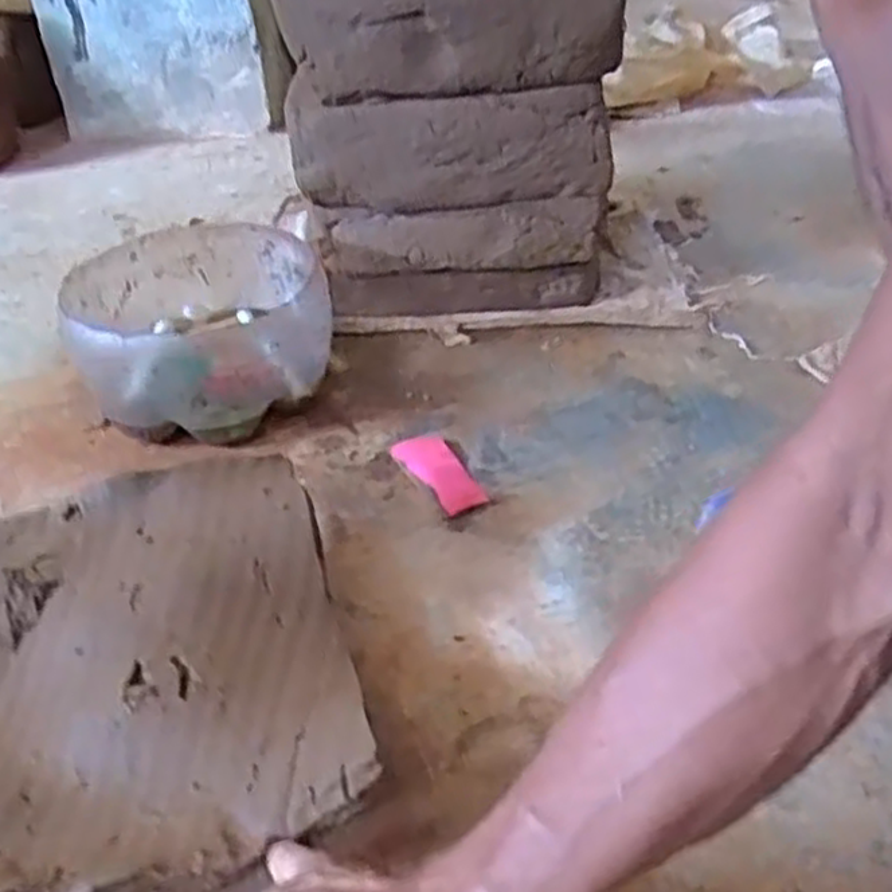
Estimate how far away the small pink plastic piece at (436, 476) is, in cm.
80.6
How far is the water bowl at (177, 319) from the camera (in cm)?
90.4
